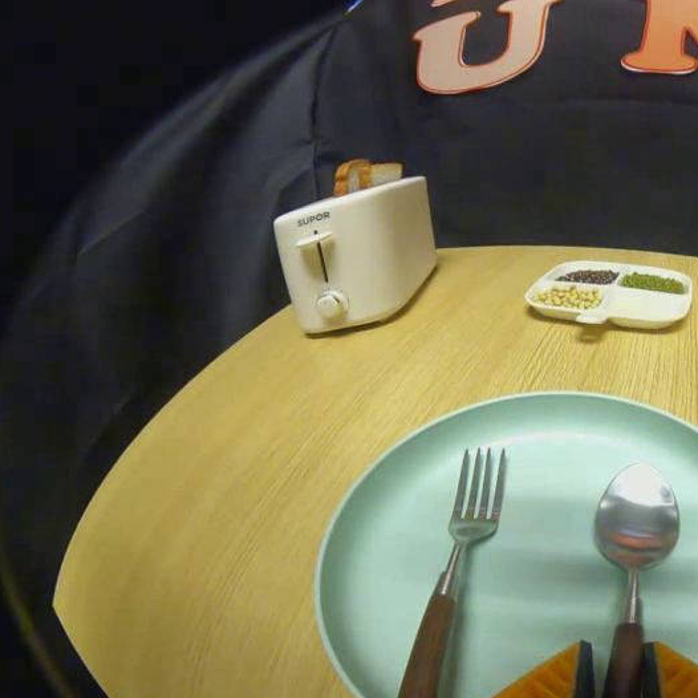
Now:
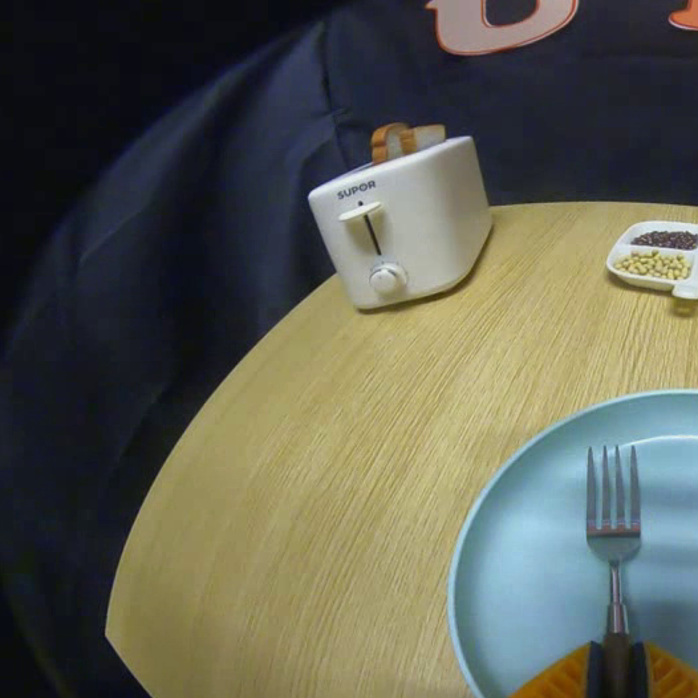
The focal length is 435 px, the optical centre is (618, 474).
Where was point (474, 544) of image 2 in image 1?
[350, 517]
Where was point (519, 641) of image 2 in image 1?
[380, 609]
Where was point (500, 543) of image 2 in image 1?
[371, 524]
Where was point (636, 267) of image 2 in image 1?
[552, 300]
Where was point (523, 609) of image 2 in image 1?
[385, 582]
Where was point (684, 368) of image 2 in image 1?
[577, 384]
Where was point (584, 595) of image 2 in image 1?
[442, 570]
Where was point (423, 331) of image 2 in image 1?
[357, 353]
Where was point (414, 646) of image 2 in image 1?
[294, 614]
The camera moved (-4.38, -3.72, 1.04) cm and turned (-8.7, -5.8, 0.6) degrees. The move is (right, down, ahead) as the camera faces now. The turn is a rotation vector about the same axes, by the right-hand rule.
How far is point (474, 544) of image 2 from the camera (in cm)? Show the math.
Match in image 1: (350, 517)
Lens distortion: too large to triangulate
Depth: about 17.3 cm
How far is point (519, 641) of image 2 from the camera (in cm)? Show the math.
Match in image 1: (380, 609)
Lens distortion: too large to triangulate
Depth: about 16.2 cm
